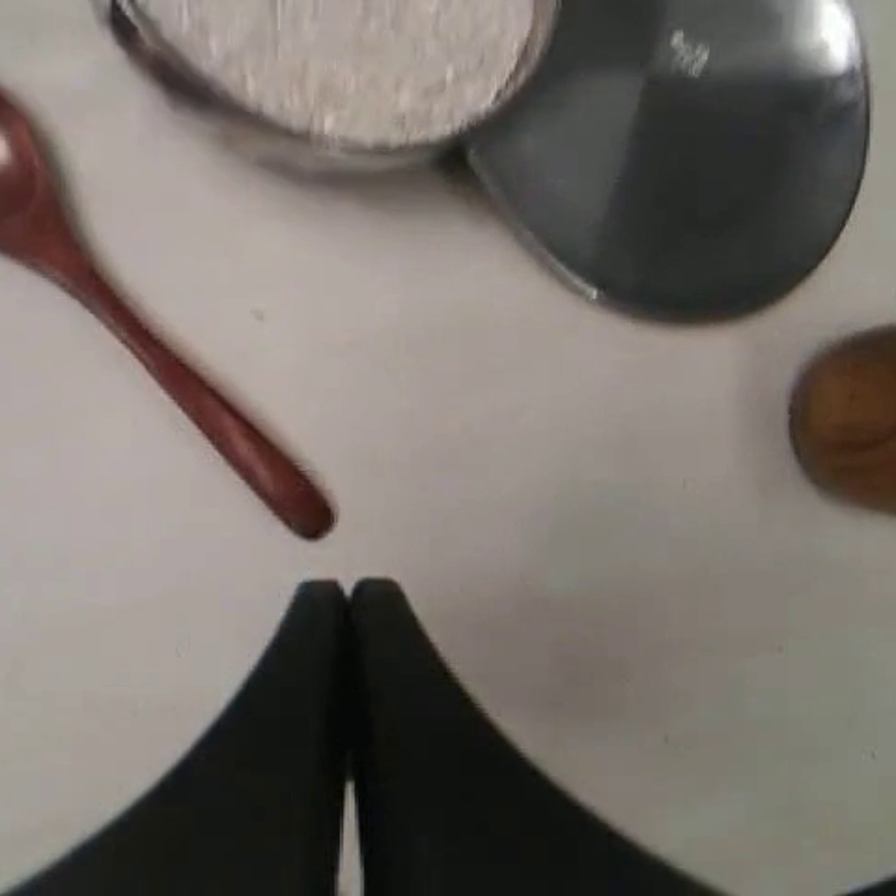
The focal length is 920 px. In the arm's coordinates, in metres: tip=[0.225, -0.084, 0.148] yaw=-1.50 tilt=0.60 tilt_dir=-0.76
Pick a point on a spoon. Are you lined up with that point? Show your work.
Spoon: at (865, 402)
Where the gripper would land if lowered vertically: (95, 533)
Offset right in the image ≈ 0.262 m
Offset up in the image ≈ 0.040 m
Image right, in the arm's axes = (cos(yaw), sin(yaw)) = (cos(-1.50), sin(-1.50)) = (0.071, -0.997)
Image up, in the arm's axes = (-sin(yaw), cos(yaw)) = (0.997, 0.071)
Move = offset right × image right + offset up × image up = 0.262 × (0.071, -0.997) + 0.040 × (0.997, 0.071) = (0.058, -0.258) m
Goal = tip + move = (0.225, -0.084) + (0.058, -0.258) = (0.283, -0.342) m
Length of the move = √(0.058² + (-0.258)²) = 0.264 m
Lined up (within 0.02 m)? 0.264 ≥ 0.02, so no
